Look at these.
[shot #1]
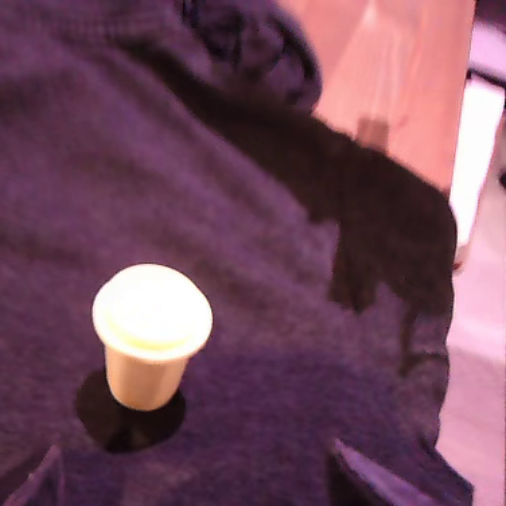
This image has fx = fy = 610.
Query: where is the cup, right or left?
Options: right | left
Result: left
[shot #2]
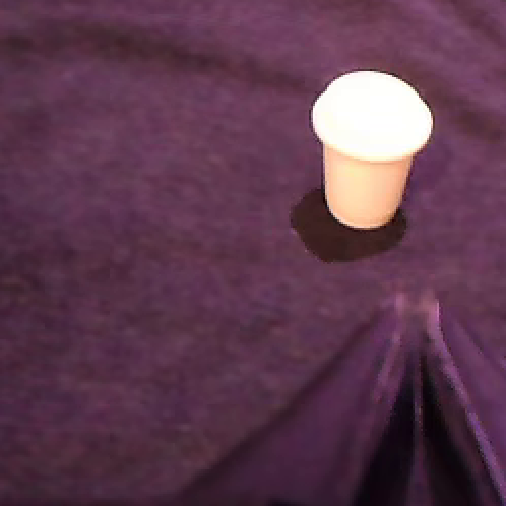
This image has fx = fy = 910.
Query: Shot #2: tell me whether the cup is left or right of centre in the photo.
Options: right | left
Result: right
